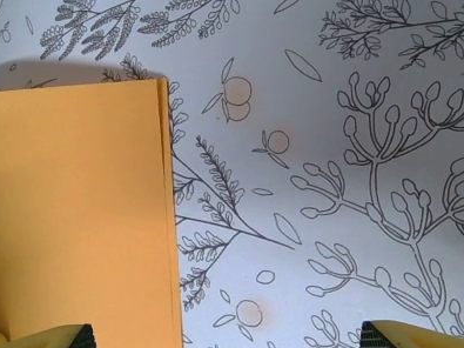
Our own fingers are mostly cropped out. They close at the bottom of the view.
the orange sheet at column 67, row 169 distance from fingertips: 0.098 m.
